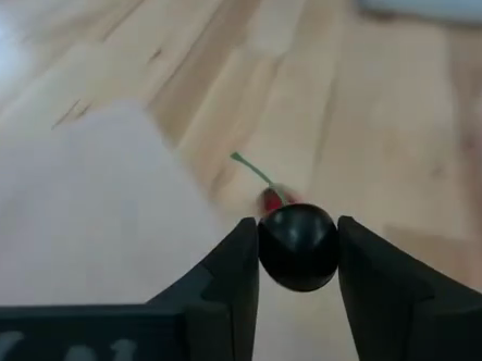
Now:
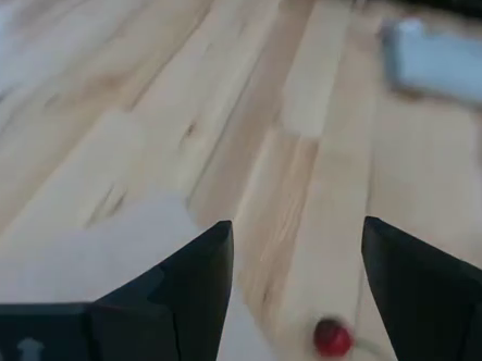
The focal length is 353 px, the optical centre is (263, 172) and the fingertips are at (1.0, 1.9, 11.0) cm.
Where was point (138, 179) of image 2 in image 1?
[104, 93]
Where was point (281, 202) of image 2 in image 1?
[240, 106]
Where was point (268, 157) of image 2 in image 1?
[231, 71]
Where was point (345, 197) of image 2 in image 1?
[306, 99]
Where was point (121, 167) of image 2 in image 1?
[88, 85]
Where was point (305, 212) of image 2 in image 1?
[264, 112]
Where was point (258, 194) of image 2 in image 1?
[218, 100]
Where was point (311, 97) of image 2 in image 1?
[279, 23]
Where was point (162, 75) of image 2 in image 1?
[134, 14]
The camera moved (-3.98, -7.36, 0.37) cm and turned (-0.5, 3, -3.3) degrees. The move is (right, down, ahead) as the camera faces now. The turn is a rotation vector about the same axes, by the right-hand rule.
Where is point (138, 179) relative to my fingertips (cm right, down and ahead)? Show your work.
Match in image 1: (104, 93)
Lens distortion: small
Without the rotation = (104, 93) rotated by (0.5, -3, 3.3) degrees = (86, 78)
Disparity in y = 78 - 179 = -101 px
Pixels from centre = 78 - 172 = -94 px
Depth = (focal length * move down - pixels from centre * move ahead) / disparity = (353 * (-7.36) - (-94) * 0.37) / (-101) = (-2598.08 - (-34.78)) / (-101) = -2563.3 / (-101) = 25.4 cm
Right of the camera = (x - centre x) * depth / focal length = (138 - 263) * 25.4 / 353 = -9.0 cm
Down from the camera = (y - centre y) * depth / focal length = (179 - 172) * 25.4 / 353 = 0.5 cm
From the fingertips = (right, down, depth) - fingertips = (-9.0, 0.5, 25.4) - (1.0, 1.9, 11.0) = (-10.0, -1.4, 14.4) cm
Would closing now pinch that exact spot? no
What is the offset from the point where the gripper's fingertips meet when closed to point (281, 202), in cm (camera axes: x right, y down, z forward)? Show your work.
Match in image 1: (240, 106)
Lens distortion: small
Without the rotation = (240, 106) rotated by (0.5, -3, 3.3) degrees = (225, 101)
Disparity in y = 101 - 202 = -101 px
Pixels from centre = 101 - 172 = -71 px
Depth = (focal length * move down - pixels from centre * move ahead) / disparity = (353 * (-7.36) - (-71) * 0.37) / (-101) = (-2598.08 - (-26.27)) / (-101) = -2571.81 / (-101) = 25.5 cm
Right of the camera = (x - centre x) * depth / focal length = (281 - 263) * 25.5 / 353 = 1.3 cm
Down from the camera = (y - centre y) * depth / focal length = (202 - 172) * 25.5 / 353 = 2.2 cm
From the fingertips = (right, down, depth) - fingertips = (1.3, 2.2, 25.5) - (1.0, 1.9, 11.0) = (0.3, 0.3, 14.5) cm
Would closing now pinch that exact spot? no
